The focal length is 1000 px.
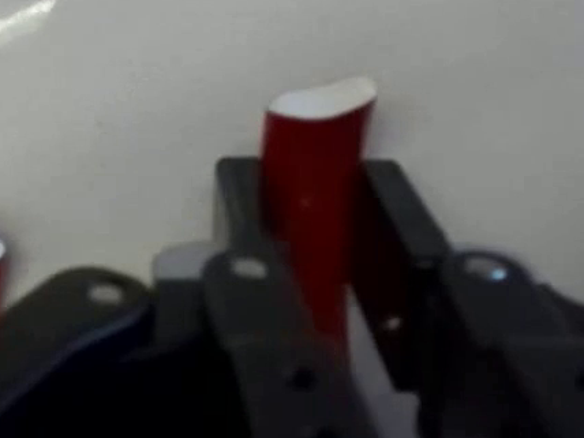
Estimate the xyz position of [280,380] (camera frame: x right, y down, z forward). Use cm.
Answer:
(-0.1, 1.6, 10.0)

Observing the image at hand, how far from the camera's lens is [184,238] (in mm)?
181

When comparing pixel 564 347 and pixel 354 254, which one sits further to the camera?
pixel 354 254

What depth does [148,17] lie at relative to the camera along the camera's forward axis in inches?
6.53

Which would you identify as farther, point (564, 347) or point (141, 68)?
point (141, 68)

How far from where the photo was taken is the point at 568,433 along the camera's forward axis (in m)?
0.097

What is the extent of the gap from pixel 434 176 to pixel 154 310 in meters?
0.077

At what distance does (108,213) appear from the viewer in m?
0.177

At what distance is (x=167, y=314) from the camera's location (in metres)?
0.127

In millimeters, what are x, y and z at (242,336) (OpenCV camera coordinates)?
(-6, 13, 110)

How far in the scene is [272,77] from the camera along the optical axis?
0.173 meters

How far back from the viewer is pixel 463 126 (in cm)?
18.2

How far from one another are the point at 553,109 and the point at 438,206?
2.6 cm

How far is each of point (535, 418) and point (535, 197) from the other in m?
0.094

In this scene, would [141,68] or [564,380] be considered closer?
[564,380]

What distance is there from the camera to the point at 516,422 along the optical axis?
4.05 inches

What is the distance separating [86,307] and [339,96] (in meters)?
0.071

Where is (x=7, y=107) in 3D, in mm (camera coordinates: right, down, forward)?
(-49, -19, 167)

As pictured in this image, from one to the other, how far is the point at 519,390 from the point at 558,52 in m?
0.092

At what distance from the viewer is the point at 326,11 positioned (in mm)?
171

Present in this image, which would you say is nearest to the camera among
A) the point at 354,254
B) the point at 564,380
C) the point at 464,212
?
the point at 564,380

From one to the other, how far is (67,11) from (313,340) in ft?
0.271

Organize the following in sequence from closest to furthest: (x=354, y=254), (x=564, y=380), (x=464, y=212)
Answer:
(x=564, y=380) < (x=354, y=254) < (x=464, y=212)
